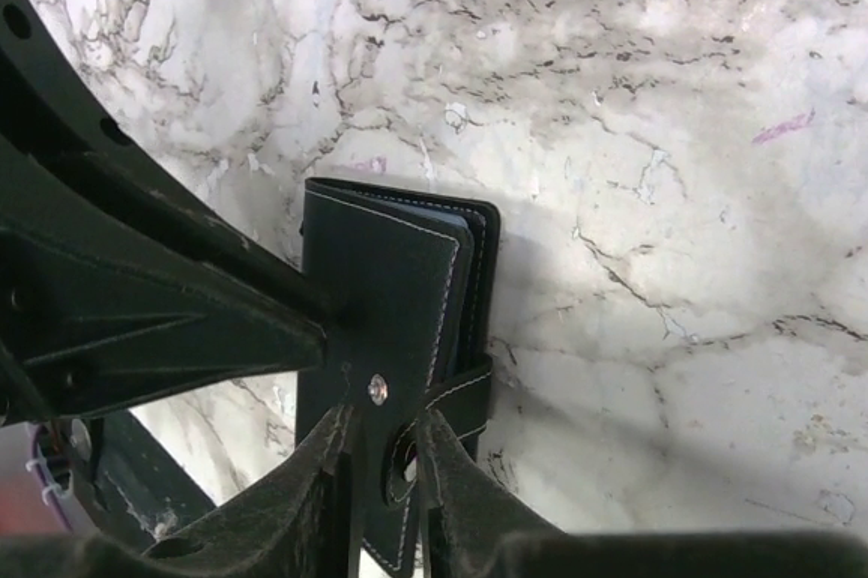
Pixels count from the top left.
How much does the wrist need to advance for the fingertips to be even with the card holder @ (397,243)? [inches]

2.2 in.

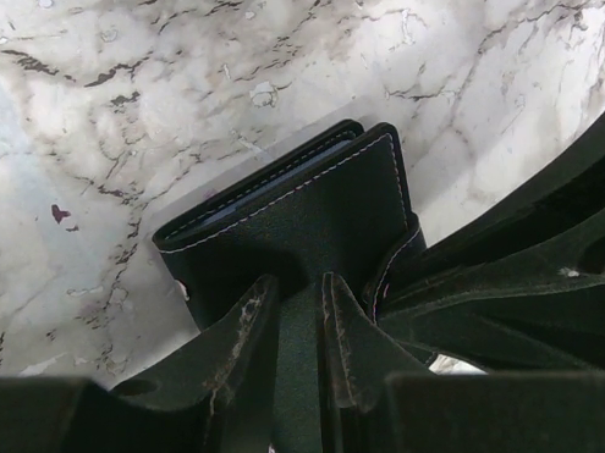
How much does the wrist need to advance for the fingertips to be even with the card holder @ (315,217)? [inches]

0.7 in.

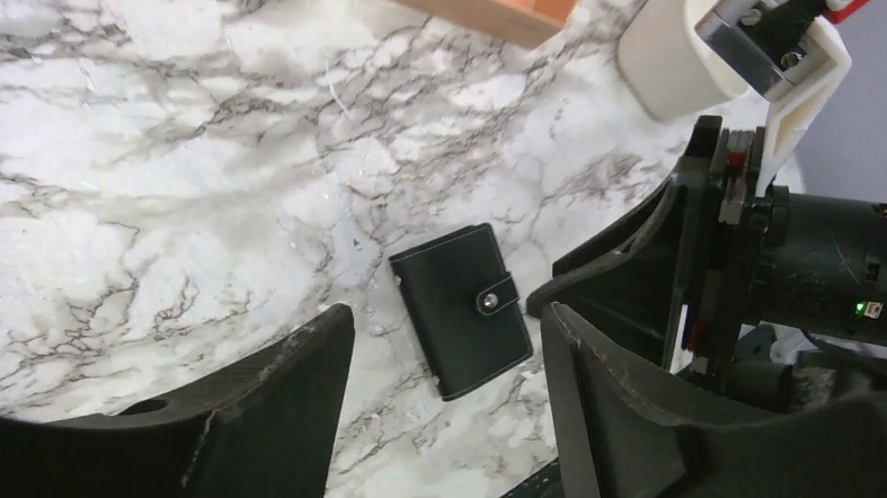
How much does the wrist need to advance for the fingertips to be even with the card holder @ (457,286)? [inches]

4.5 in.

